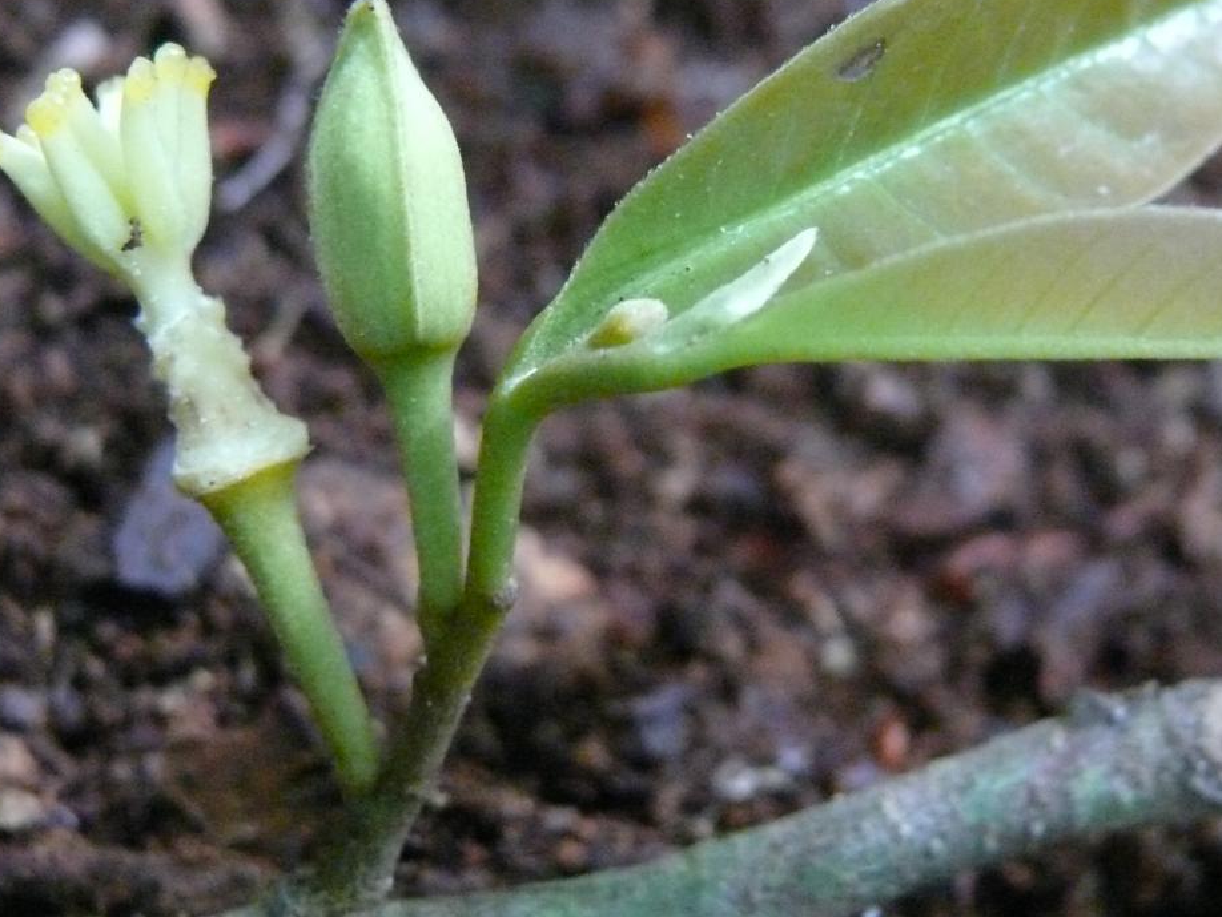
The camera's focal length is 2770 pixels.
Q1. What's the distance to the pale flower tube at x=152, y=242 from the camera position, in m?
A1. approx. 0.12 m

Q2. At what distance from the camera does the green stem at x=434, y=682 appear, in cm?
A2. approx. 12 cm

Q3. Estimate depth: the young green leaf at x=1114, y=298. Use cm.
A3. approx. 11 cm

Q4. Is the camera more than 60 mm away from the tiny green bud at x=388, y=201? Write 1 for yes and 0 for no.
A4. 1

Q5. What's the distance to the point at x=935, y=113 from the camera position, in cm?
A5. approx. 12 cm

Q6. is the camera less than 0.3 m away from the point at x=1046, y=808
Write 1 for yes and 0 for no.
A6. 1

